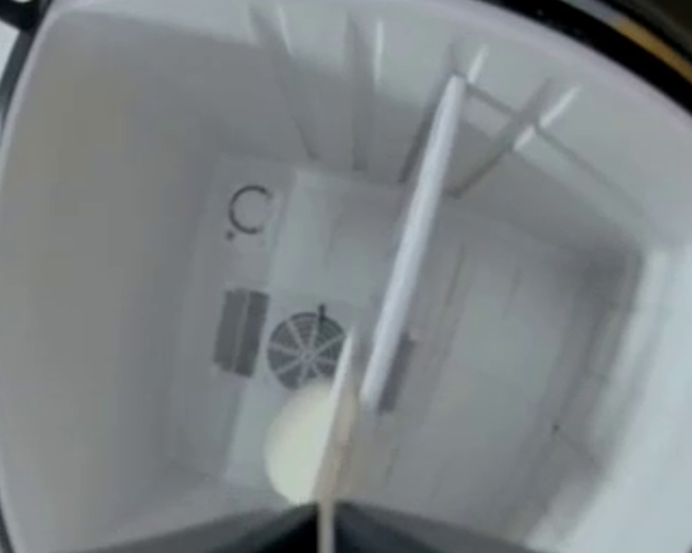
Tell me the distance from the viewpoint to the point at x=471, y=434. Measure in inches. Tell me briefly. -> Looks like 11.2 inches.
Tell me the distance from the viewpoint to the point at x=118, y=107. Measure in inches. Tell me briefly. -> Looks like 6.3 inches.
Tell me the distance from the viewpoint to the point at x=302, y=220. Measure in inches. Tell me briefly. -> Looks like 11.7 inches.
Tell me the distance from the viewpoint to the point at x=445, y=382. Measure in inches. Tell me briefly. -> Looks like 11.3 inches.
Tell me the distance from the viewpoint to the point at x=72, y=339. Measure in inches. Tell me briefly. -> Looks like 6.2 inches.
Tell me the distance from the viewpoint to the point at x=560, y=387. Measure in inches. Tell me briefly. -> Looks like 10.5 inches.
